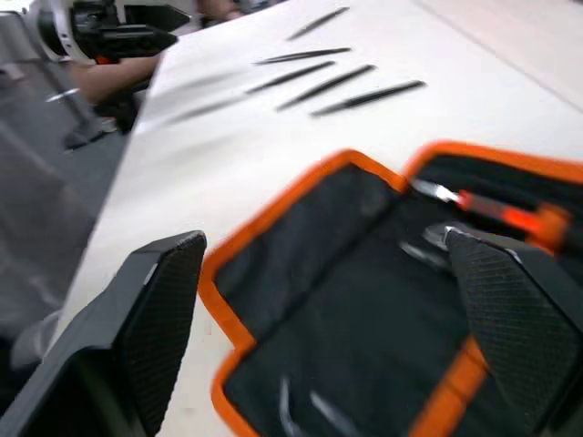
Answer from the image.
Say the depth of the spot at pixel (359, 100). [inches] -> 13.4 inches
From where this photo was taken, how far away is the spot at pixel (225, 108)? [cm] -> 40.3 centimetres
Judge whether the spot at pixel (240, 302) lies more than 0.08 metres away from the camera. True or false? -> True
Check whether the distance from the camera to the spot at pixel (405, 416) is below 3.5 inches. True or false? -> False
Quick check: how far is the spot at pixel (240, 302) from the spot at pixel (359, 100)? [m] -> 0.231 metres
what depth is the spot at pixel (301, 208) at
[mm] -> 220 millimetres
